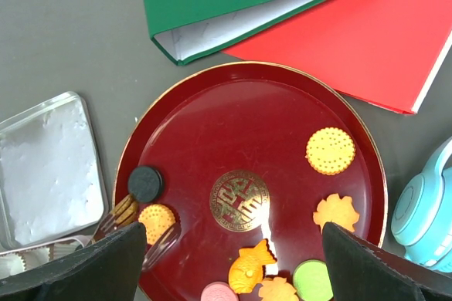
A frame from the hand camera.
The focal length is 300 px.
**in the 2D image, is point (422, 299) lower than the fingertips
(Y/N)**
Y

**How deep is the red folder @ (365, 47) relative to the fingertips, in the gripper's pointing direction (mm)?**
about 215 millimetres

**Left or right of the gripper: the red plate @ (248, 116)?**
right

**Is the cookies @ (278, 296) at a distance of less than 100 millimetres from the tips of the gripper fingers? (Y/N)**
N

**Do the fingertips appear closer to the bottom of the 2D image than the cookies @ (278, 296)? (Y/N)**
N

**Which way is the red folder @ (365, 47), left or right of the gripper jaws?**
right

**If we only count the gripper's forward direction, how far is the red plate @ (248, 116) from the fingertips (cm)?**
about 20 centimetres

